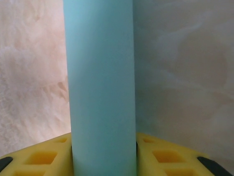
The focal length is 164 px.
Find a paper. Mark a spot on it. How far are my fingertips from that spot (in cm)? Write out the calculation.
Where the fingertips would meet: pixel (105, 139), depth ≈ 9.3 cm
Paper: pixel (100, 59), depth ≈ 6.2 cm
Forward = object depth - fingertip depth = 6.2 - 9.3 = -3.1 cm
Right of the fingertips ≈ -0.2 cm
Down from the fingertips ≈ -4.2 cm
Straight-line distance = √(forward² + right² + down²) = √((-3.1)² + (-0.2)² + (-4.2)²) = 5.2 cm
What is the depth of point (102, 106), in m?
0.064
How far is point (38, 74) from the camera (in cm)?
18.8
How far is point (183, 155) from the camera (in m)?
0.064
